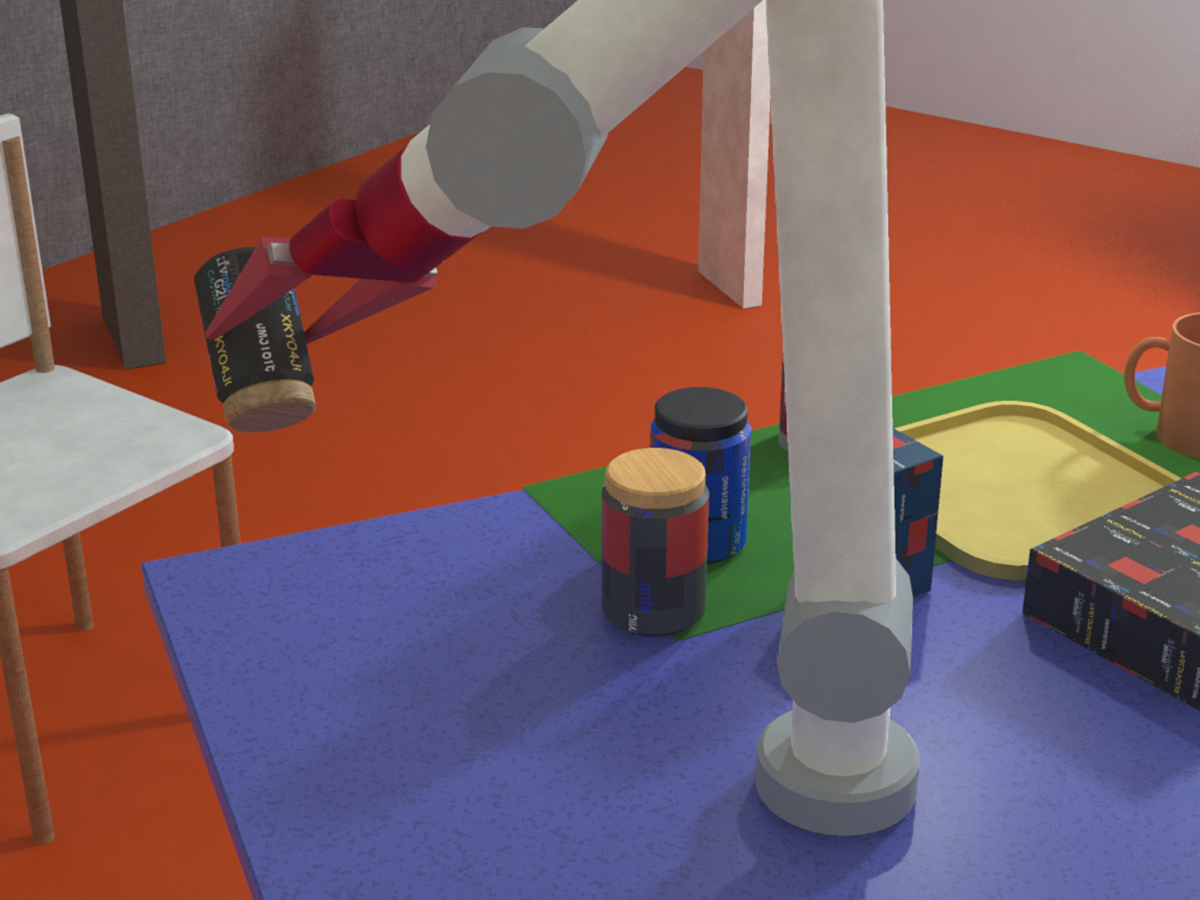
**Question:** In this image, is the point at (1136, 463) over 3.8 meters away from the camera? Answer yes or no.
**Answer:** no

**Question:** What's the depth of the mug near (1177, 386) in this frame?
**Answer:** 1.69 meters

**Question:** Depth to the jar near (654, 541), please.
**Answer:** 1.38 meters

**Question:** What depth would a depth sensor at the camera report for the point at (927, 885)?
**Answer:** 1.17 meters

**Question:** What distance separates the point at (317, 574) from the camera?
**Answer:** 1.52 meters

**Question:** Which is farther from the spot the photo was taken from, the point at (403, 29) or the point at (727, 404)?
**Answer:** the point at (403, 29)

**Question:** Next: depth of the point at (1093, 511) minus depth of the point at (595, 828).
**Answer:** 0.38 meters

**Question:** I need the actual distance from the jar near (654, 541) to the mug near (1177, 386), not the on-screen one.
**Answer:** 0.59 meters

